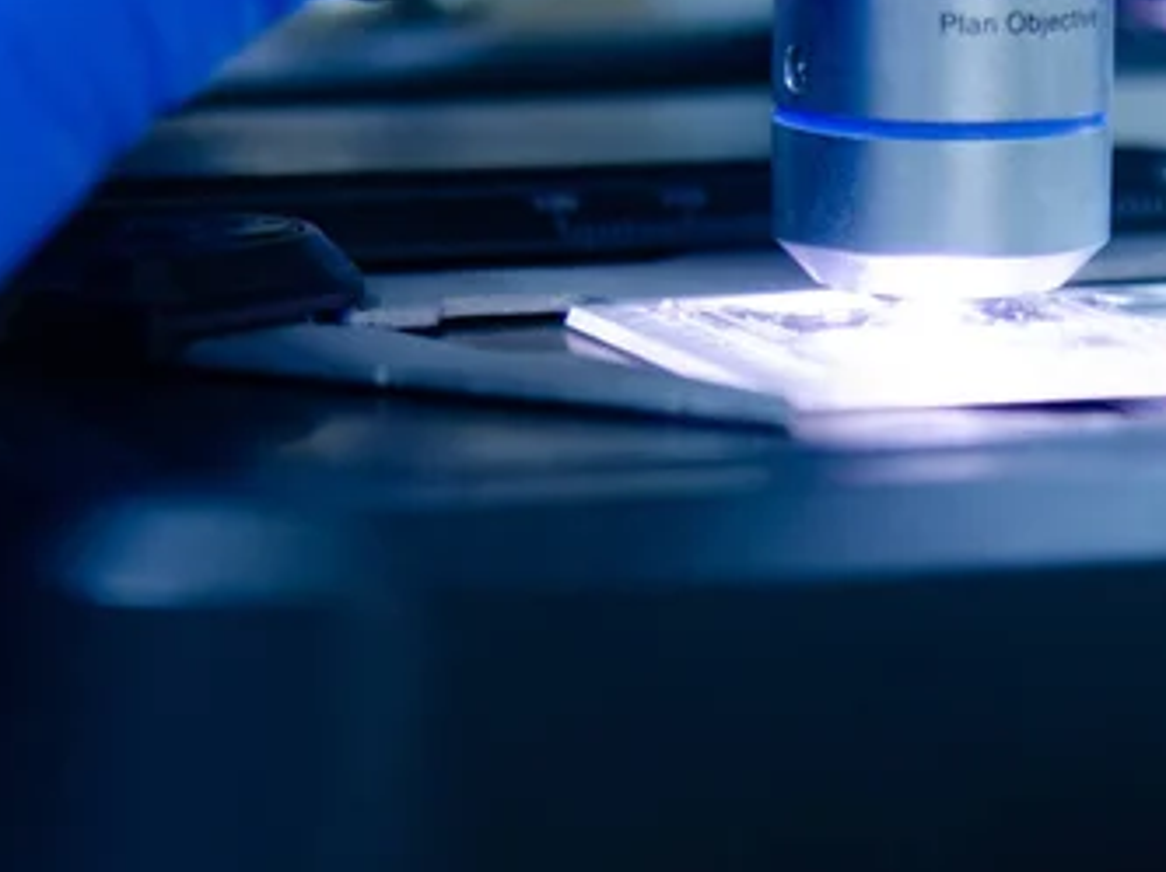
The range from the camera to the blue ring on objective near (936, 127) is 13.4 inches.
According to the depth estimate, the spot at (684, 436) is 12.9 inches from the camera.
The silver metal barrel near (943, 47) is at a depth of 13.4 inches.
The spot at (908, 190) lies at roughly 13.4 inches from the camera.
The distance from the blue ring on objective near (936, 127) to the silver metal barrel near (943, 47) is 0.2 inches.
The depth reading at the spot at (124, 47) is 12.8 inches.
